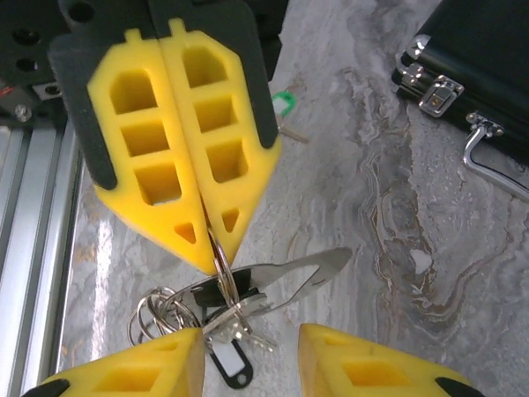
which way in the cam pic up or down so the jaws face the green-headed key at <281, 103>
=> Camera frame says up.
Advance the TCP 20 cm along its approach direction: would it remain short of the green-headed key at <281, 103>?
=> yep
What lateral correction lines the TCP up with the green-headed key at <281, 103> in centimeters?
=> About 3.5 cm right, I think.
What depth does the camera see the dark-headed key at <243, 280> at in centimeters?
=> About 11.6 cm from the camera.
